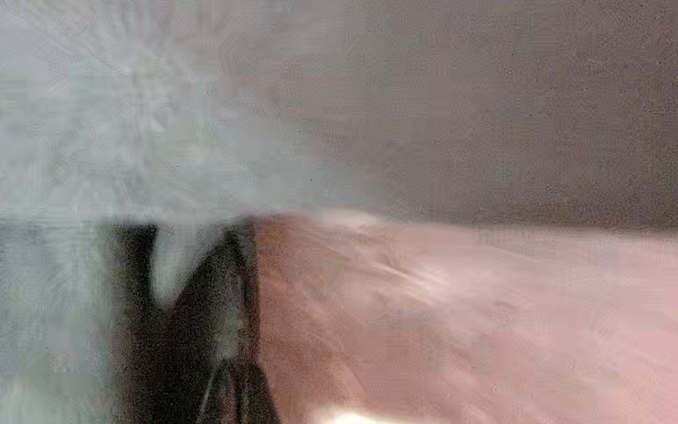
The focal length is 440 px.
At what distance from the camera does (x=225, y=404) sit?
8.4cm

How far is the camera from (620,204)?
11.7cm

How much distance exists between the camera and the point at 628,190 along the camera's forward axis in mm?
116

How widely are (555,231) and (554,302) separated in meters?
0.01

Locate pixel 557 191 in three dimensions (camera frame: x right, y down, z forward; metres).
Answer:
(0.048, -0.006, 0.118)

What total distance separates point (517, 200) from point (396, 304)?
3.7cm

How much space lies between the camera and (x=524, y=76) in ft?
0.38

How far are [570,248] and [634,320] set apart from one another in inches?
0.72

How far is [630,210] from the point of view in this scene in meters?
0.12

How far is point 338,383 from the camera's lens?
12.9cm

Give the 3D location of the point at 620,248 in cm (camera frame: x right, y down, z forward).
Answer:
(5.9, 0.6, 11.9)

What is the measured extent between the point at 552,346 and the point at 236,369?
74 millimetres

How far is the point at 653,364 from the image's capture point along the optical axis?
12.2 cm

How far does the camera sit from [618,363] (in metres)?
0.12

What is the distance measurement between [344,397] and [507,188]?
0.07 m

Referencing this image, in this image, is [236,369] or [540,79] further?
[540,79]

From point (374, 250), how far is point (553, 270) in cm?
4.0

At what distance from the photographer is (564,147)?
117 mm

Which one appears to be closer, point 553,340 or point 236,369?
point 236,369

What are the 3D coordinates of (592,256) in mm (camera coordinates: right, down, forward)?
(54, 8, 120)
